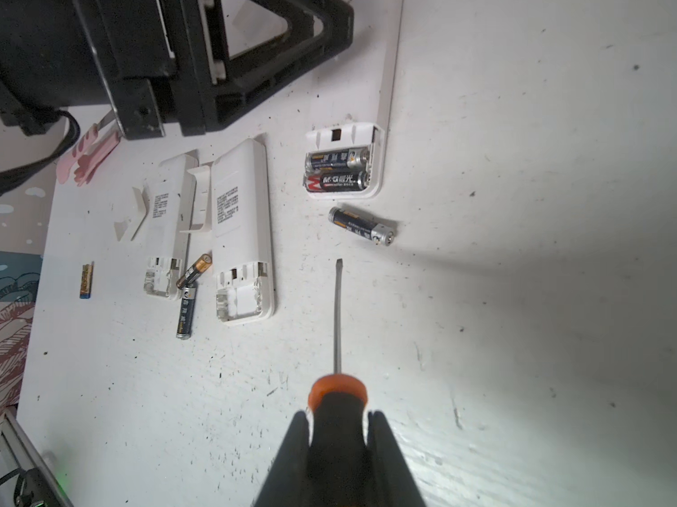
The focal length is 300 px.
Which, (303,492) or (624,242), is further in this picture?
(624,242)

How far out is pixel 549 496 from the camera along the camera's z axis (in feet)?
0.390

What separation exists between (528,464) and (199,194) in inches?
11.55

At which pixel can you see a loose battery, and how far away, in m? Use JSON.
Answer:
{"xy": [360, 227], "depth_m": 0.172}

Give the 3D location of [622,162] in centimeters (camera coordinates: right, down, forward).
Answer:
(11.1, -3.3, 11.8)

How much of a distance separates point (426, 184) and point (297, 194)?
0.092m

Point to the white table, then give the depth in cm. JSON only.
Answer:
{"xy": [517, 268], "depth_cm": 13.3}

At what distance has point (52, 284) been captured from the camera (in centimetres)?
50.4

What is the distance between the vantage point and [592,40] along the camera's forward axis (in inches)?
5.02

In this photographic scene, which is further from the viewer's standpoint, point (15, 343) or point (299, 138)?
point (15, 343)

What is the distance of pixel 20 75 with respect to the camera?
0.348 feet

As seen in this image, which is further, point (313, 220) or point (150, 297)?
point (150, 297)

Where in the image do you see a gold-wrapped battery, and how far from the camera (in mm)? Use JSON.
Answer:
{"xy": [86, 279], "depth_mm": 407}

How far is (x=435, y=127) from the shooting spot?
6.38 inches

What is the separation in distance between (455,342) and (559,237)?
0.061m

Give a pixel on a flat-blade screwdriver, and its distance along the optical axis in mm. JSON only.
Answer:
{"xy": [337, 315], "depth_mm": 175}

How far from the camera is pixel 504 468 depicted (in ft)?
0.420

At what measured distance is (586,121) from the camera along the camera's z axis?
0.125m

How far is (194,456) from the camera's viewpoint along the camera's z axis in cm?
24.5

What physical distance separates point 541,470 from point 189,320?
0.256 m

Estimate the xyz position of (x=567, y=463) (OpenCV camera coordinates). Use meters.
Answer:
(0.089, 0.076, 0.117)
